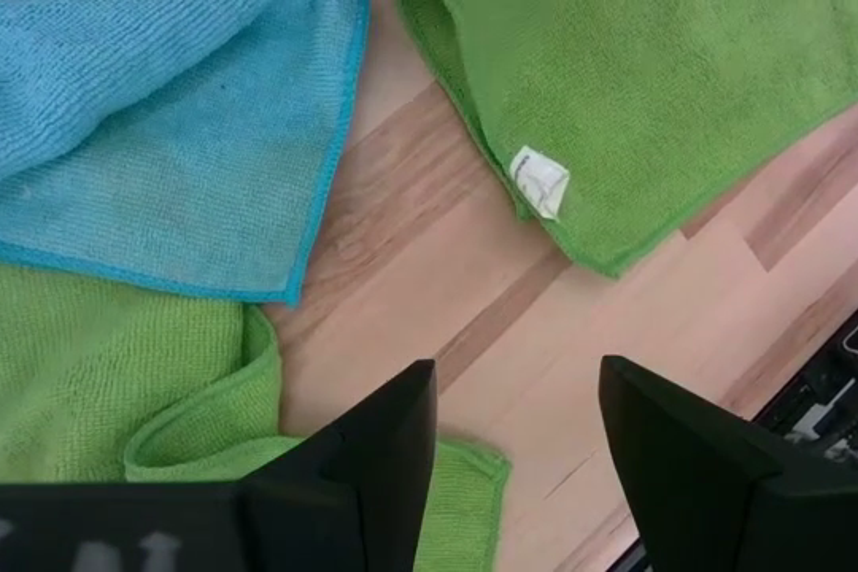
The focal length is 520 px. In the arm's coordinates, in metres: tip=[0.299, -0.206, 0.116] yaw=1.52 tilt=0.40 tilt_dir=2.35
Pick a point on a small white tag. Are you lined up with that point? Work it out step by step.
Small white tag: at (539, 175)
Where the gripper would land: (418, 319)
Offset right in the picture ~ 0.043 m
Offset up in the picture ~ 0.059 m
Picture right, in the arm's axes = (cos(yaw), sin(yaw)) = (cos(1.52), sin(1.52)) = (0.051, 0.999)
Picture up, in the arm's axes = (-sin(yaw), cos(yaw)) = (-0.999, 0.051)
Move = offset right * picture right + offset up * picture up = 0.043 * (0.051, 0.999) + 0.059 * (-0.999, 0.051) = (-0.057, 0.046) m
Target = tip + move = (0.299, -0.206) + (-0.057, 0.046) = (0.242, -0.160) m
Distance to move = sqrt((-0.057)**2 + 0.046**2) = 0.073 m
Lined up (within 0.02 m)? 0.073 >= 0.02, so no
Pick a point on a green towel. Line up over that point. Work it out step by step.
Green towel: at (119, 375)
Where the gripper would land: (418, 319)
Offset right in the picture ~ -0.108 m
Offset up in the picture ~ -0.014 m
Picture right, in the arm's axes = (cos(yaw), sin(yaw)) = (cos(1.52), sin(1.52)) = (0.051, 0.999)
Picture up, in the arm's axes = (-sin(yaw), cos(yaw)) = (-0.999, 0.051)
Move = offset right * picture right + offset up * picture up = -0.108 * (0.051, 0.999) + (-0.014) * (-0.999, 0.051) = (0.008, -0.109) m
Target = tip + move = (0.299, -0.206) + (0.008, -0.109) = (0.307, -0.315) m
Distance to move = sqrt(0.008**2 + (-0.109)**2) = 0.109 m
Lined up already (within 0.02 m)? 0.109 >= 0.02, so no
